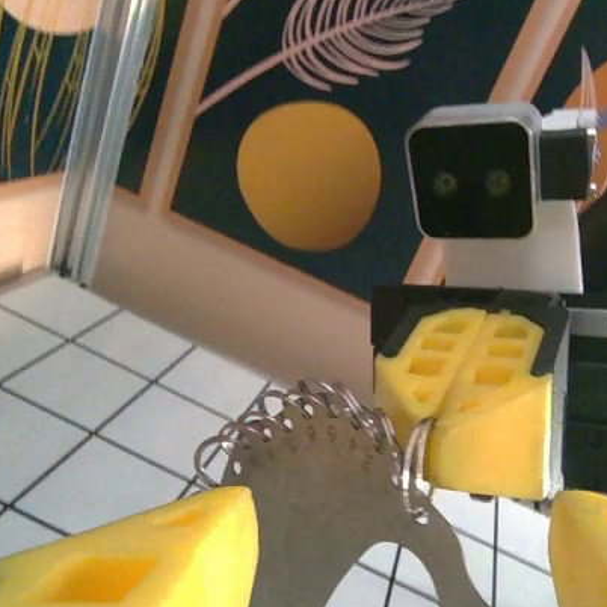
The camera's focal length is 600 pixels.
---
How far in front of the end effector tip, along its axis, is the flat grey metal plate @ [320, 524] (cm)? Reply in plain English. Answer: 2.8 cm along the approach axis.
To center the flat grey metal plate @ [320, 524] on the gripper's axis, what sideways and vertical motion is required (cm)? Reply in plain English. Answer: The move is 1.8 cm to the left and 3.1 cm down.
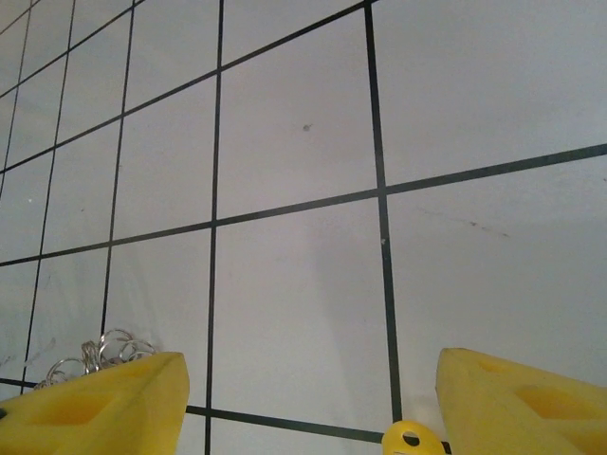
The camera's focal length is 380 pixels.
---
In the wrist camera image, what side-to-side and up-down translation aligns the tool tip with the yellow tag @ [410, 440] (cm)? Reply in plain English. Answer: Translate 3.6 cm to the right and 5.5 cm down.
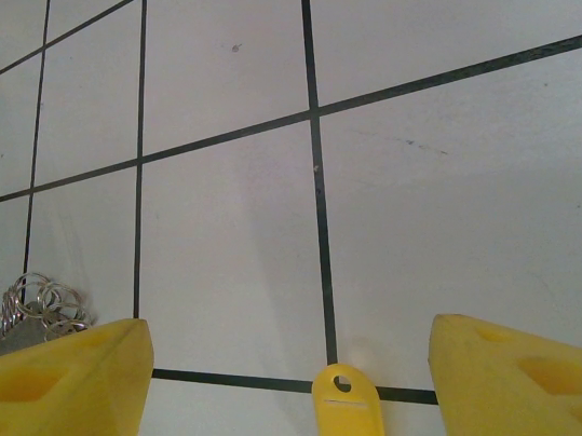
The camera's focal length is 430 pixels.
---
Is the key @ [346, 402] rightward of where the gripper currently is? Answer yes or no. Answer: Yes.
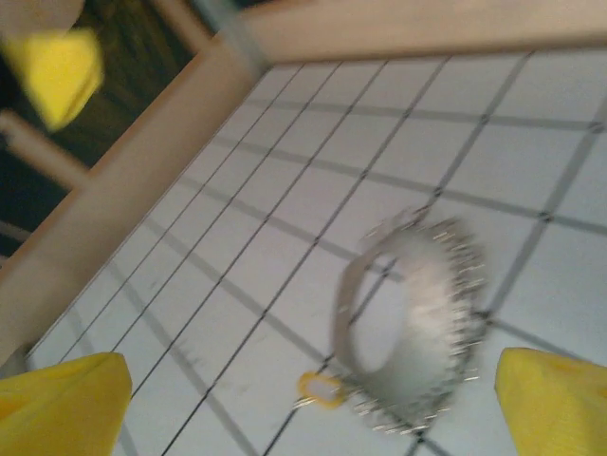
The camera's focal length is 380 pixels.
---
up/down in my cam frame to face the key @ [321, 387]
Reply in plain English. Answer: Go down.
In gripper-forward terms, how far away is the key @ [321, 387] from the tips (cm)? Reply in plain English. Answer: About 16.4 cm along the axis.
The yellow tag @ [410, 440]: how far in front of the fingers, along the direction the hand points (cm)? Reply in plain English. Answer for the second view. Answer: 1.8 cm forward.
